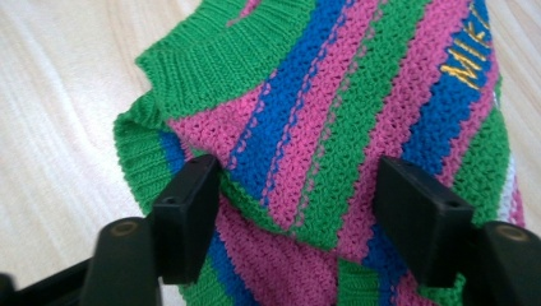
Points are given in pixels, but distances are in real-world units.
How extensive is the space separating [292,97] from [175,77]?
0.042m

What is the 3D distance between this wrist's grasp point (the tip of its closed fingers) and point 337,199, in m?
0.027

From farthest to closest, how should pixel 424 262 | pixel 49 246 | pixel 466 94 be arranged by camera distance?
pixel 49 246
pixel 466 94
pixel 424 262

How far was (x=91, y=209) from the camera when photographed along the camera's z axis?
0.114 metres

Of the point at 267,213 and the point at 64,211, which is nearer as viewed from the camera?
the point at 267,213

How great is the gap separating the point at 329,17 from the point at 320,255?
82mm

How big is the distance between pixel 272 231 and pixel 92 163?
82 mm

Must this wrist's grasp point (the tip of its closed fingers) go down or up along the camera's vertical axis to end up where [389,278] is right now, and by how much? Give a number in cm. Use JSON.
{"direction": "down", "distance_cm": 3.2}

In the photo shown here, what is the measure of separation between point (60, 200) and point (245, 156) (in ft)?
0.276

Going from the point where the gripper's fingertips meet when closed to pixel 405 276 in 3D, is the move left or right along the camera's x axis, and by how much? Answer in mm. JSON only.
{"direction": "right", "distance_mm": 34}

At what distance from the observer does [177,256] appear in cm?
6.4

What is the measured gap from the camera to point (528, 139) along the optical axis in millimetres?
121

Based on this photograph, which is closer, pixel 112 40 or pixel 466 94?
pixel 466 94

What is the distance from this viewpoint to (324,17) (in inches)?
3.76

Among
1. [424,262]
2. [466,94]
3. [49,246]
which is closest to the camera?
[424,262]

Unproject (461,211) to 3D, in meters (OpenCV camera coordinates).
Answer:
(0.042, 0.013, 0.060)

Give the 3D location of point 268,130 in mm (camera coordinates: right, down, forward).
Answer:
(0, -8, 92)

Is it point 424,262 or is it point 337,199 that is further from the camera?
point 337,199

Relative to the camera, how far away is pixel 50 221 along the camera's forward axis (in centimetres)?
11.3

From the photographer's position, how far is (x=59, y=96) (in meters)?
0.120

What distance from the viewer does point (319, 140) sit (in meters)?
0.090

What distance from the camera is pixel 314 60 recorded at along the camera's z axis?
0.094 metres

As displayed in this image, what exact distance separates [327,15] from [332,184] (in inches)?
2.28

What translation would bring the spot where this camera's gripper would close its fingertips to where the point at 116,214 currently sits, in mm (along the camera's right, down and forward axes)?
(-72, 17, 1)

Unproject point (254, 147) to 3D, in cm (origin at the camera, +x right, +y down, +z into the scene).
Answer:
(-0.5, -0.2, 9.2)

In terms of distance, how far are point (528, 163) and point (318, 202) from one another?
0.103 m

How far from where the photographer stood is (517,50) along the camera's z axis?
0.415ft
